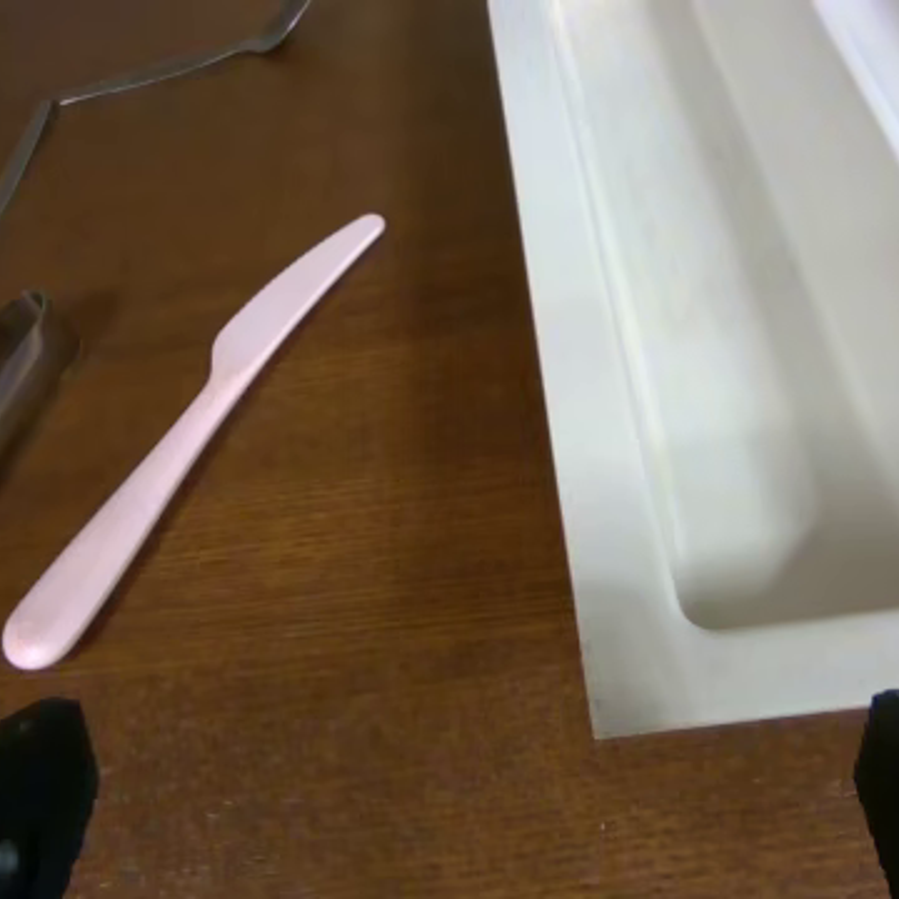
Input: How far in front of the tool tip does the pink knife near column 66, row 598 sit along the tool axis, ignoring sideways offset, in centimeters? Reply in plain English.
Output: Moving straight along its axis, the tool tip reaches the level of the pink knife near column 66, row 598 after 10.8 centimeters.
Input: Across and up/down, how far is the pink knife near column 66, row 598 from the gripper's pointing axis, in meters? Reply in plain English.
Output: The alignment correction needed for the pink knife near column 66, row 598 in the gripper's own frame is 0.112 meters left and 0.059 meters down.
